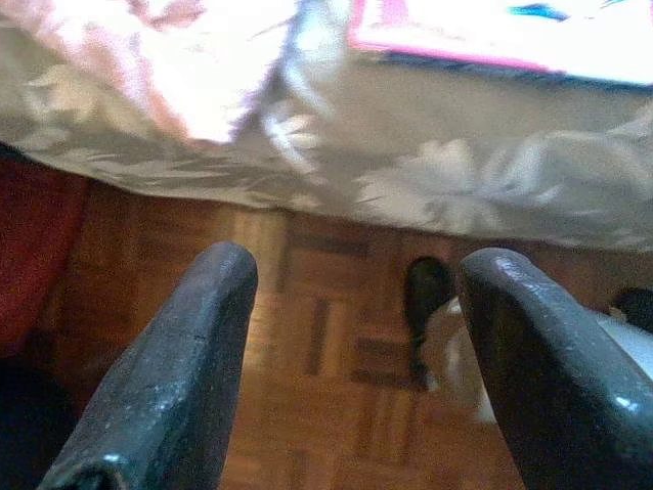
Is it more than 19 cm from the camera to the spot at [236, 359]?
no
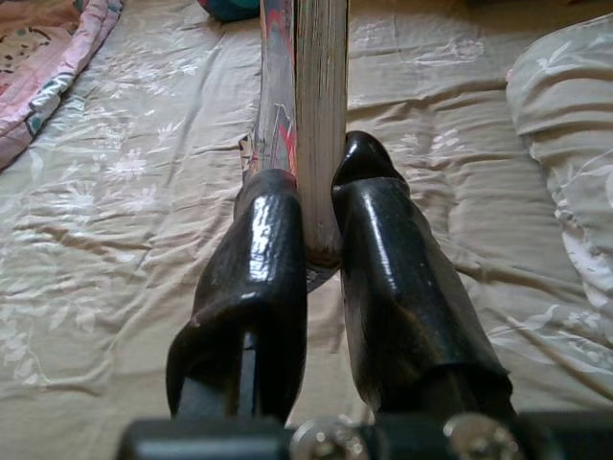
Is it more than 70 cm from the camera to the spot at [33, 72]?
yes
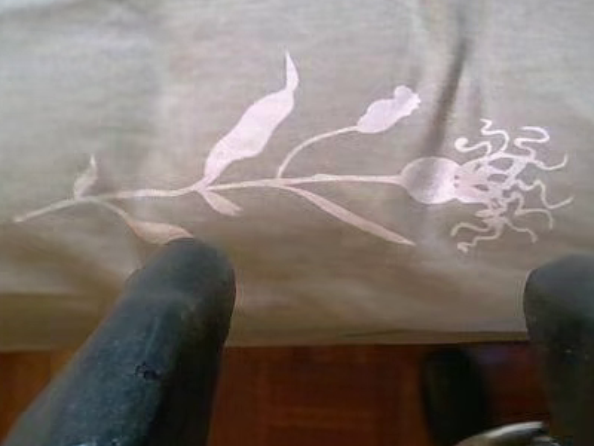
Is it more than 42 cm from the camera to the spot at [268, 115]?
no
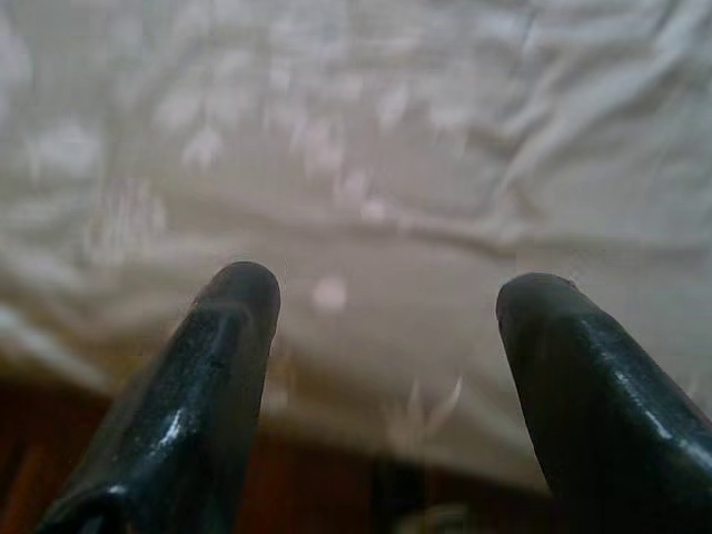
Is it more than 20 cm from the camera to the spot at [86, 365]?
yes
